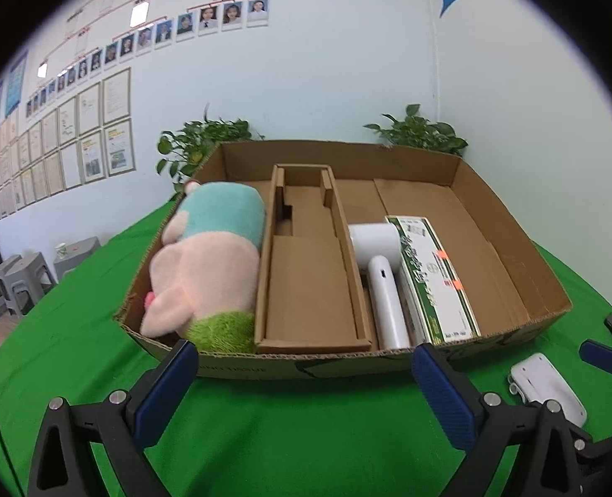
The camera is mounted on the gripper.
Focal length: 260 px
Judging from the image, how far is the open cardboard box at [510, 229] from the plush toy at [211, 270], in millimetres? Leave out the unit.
352
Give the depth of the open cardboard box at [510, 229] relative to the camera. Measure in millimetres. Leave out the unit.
257
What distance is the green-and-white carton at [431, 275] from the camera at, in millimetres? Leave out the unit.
213
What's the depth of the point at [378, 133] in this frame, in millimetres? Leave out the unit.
1206
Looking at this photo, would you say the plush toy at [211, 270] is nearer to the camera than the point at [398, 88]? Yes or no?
yes
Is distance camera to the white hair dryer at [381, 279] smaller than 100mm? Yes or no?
no
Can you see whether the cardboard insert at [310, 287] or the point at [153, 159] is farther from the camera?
point at [153, 159]
